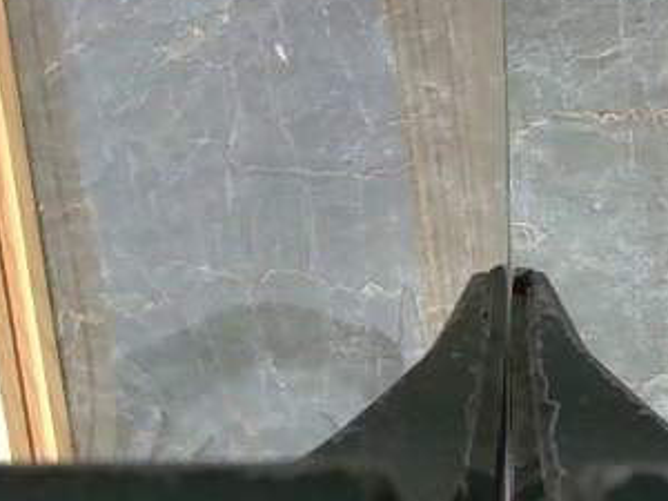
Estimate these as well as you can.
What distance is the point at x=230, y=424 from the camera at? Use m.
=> 0.317 m
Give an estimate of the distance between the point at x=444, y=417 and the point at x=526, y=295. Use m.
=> 0.043 m
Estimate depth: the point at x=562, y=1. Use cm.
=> 20.1 cm
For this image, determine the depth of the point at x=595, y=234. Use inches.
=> 8.2 in
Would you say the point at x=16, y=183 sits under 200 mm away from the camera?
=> No
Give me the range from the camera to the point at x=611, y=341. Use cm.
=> 21.1 cm
